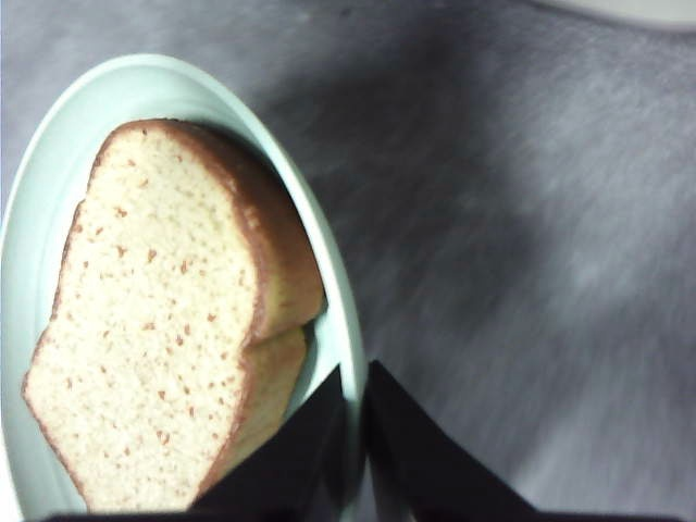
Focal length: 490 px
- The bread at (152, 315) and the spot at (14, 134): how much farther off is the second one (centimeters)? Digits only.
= 15.8
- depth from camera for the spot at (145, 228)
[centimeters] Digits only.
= 15.6
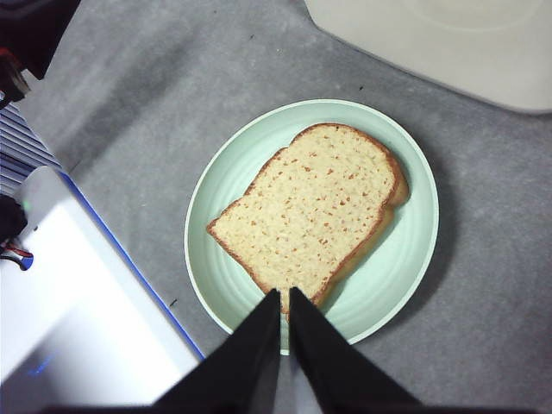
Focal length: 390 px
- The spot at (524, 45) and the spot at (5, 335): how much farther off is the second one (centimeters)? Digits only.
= 16.2
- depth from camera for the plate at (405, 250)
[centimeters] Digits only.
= 27.8
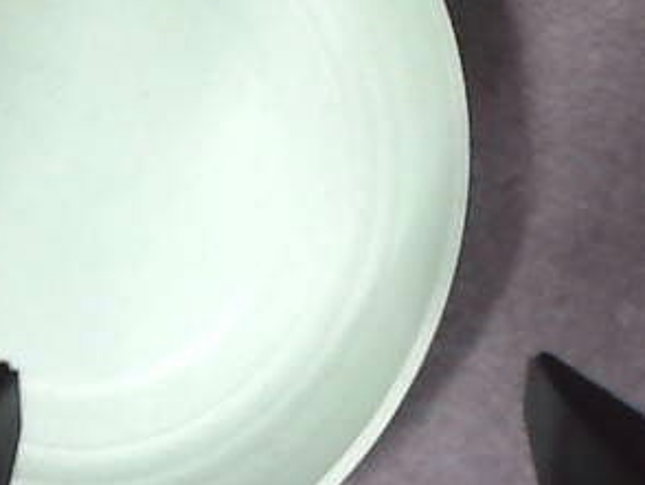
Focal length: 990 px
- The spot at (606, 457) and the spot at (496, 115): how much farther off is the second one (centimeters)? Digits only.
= 13.0
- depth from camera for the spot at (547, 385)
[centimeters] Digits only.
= 11.7
